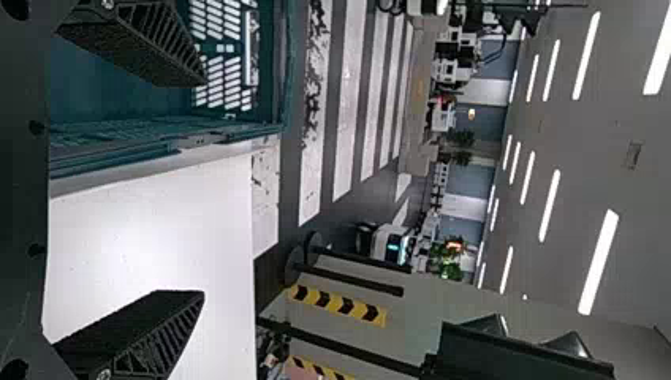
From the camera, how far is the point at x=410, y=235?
Maybe 435.5 cm.
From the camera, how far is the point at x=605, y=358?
Maybe 221.2 cm.
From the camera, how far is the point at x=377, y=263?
Maybe 288.5 cm.
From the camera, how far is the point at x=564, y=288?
Maybe 446.2 cm.
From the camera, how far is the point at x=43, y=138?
Maybe 11.7 cm.
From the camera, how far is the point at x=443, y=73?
Maybe 851.1 cm.
